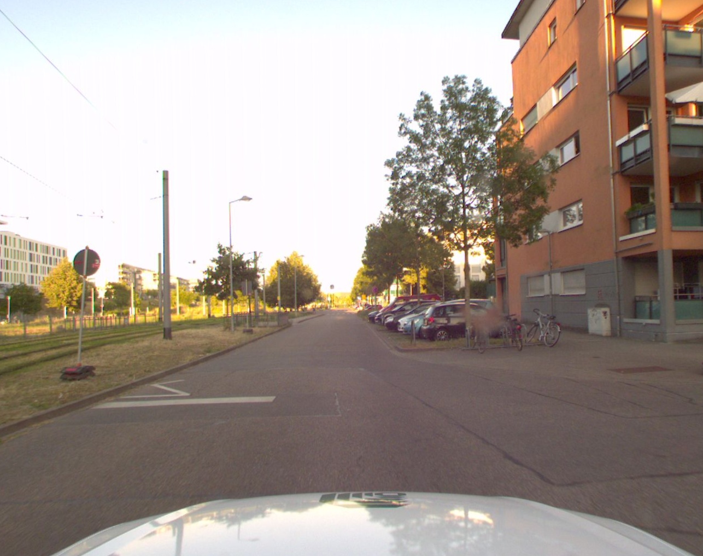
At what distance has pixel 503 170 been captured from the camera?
53.6 feet

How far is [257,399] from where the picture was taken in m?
8.81

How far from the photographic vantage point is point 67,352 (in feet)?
59.8

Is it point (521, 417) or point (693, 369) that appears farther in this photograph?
point (693, 369)

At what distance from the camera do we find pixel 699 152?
1645 cm

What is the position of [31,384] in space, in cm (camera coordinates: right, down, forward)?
(-649, 215, 1078)

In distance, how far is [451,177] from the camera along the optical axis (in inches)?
669

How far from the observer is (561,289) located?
2375 cm

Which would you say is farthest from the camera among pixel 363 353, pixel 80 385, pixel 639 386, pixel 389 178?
pixel 389 178

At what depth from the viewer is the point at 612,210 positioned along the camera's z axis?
751 inches

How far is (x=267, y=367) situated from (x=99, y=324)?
1053 inches

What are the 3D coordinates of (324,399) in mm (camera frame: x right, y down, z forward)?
(-455, 1996, 8780)

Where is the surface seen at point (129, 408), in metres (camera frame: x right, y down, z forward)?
(-3.52, 2.04, 8.40)

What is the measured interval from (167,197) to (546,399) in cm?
2016

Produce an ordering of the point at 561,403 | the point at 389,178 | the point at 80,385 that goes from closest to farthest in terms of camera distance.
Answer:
the point at 561,403 → the point at 80,385 → the point at 389,178

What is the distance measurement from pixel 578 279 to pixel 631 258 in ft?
12.9

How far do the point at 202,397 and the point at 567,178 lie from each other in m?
19.2

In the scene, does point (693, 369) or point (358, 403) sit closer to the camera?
point (358, 403)

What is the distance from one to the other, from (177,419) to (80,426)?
1.24m

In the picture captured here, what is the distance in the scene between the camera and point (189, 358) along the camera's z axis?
1628cm

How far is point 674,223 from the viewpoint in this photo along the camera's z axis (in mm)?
16266

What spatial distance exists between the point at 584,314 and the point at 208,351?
14829 mm

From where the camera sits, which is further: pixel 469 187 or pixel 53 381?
pixel 469 187
